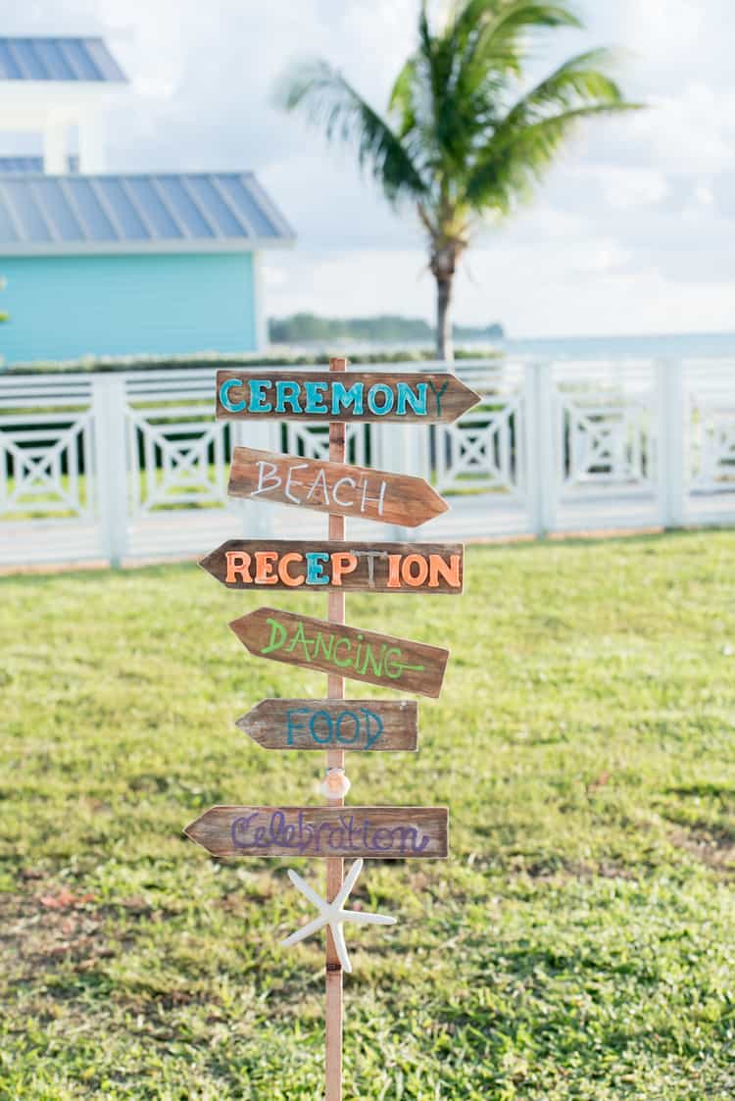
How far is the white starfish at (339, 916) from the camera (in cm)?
306.6
